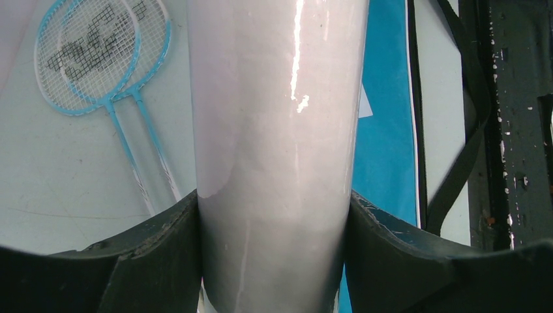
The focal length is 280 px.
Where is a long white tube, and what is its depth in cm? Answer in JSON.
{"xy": [277, 49], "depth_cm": 8.0}
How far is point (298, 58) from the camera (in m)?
0.081
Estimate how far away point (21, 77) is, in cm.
47.0
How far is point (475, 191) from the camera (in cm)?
30.4
